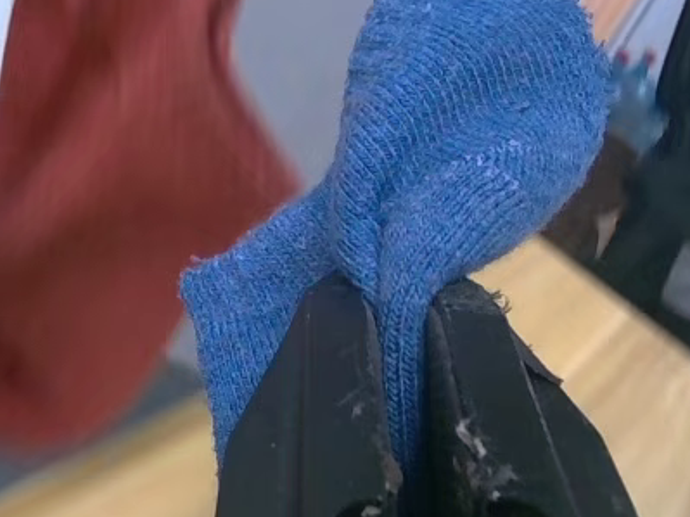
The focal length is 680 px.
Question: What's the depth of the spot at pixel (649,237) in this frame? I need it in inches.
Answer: roughly 36.1in

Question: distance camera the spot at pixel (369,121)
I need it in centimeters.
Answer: roughly 9.4cm

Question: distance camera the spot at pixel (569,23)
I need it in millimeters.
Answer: roughly 100mm

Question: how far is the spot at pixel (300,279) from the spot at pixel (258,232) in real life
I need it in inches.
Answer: roughly 0.4in

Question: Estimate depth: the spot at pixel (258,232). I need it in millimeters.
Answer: roughly 104mm

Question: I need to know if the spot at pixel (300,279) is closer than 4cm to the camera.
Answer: no

